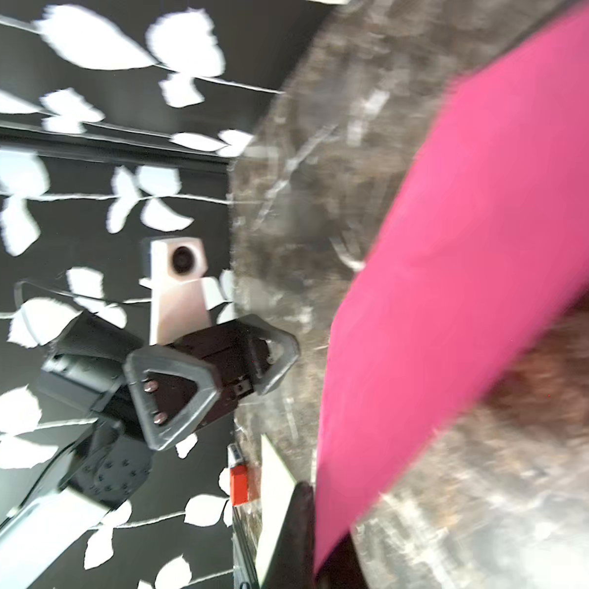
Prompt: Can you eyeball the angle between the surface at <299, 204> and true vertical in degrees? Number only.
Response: 90

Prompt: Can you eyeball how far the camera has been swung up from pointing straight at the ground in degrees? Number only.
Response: 69

